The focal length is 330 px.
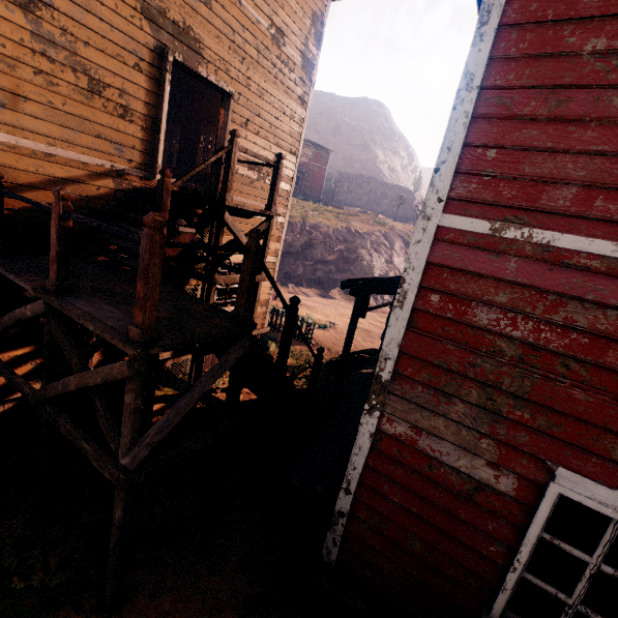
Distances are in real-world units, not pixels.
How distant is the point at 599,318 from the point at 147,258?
139 inches

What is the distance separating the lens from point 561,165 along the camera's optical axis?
245 centimetres

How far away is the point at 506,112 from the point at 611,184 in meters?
0.90

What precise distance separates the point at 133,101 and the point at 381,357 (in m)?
6.24

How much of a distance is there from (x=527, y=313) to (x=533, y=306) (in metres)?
0.06

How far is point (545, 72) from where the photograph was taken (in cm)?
244

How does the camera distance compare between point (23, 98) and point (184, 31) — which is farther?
point (184, 31)

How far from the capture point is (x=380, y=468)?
342 centimetres

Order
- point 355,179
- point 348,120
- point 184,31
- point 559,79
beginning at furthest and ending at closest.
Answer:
point 348,120 > point 355,179 > point 184,31 > point 559,79

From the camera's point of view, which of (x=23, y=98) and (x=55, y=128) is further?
(x=55, y=128)

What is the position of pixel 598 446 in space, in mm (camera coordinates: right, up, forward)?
(2150, -1021, 2513)

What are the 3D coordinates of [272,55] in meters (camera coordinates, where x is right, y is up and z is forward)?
(-0.91, 6.35, 8.19)

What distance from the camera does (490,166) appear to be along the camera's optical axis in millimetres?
2668

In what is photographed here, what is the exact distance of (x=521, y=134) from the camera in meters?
2.55

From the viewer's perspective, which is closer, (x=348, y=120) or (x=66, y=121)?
(x=66, y=121)

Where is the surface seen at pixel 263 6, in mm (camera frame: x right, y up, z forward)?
(-1053, 6952, 7515)

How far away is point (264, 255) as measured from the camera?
23.7 feet

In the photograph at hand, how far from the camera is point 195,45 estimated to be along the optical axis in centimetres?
645

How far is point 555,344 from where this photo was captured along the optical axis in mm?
2577

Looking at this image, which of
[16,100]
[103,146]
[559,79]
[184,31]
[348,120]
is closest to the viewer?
[559,79]

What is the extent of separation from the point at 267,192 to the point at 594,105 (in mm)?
8178

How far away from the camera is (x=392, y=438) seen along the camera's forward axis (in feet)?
10.9

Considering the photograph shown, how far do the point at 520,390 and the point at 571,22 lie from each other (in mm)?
2711
